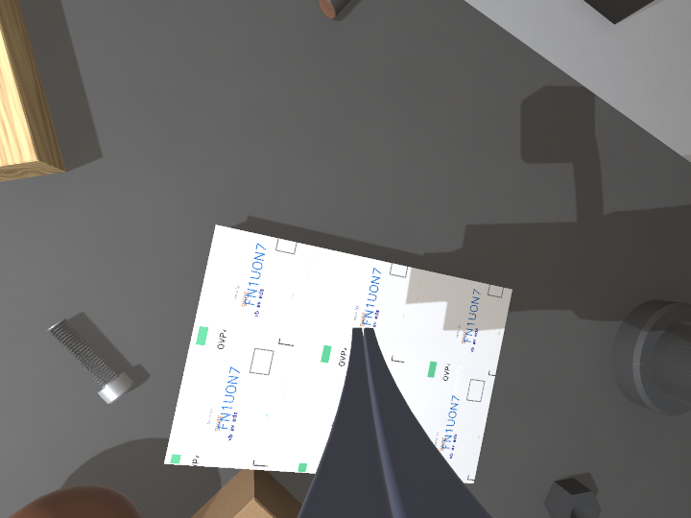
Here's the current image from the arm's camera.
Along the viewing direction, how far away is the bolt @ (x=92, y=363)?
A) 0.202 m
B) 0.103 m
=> A
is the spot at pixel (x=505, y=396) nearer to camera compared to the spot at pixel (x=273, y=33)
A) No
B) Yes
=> A
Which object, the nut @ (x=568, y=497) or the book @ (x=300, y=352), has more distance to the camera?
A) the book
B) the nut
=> B
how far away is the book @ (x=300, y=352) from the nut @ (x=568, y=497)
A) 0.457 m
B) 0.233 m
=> B
